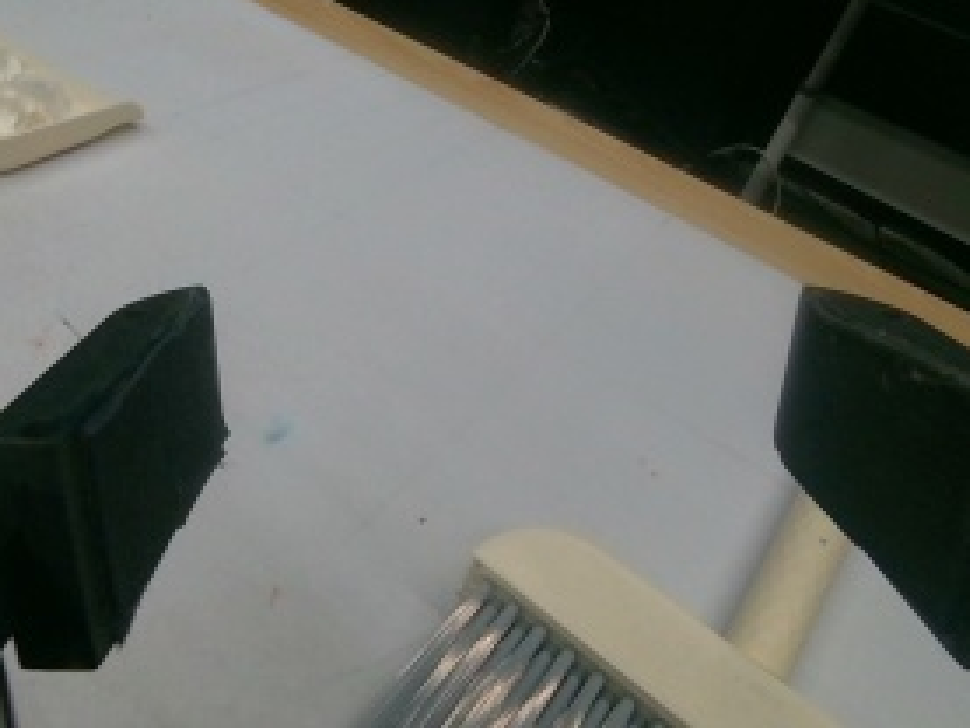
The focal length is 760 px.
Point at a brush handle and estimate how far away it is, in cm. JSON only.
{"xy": [772, 624], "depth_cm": 24.9}
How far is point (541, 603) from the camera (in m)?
0.21
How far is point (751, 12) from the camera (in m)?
1.59
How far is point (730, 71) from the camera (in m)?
1.66
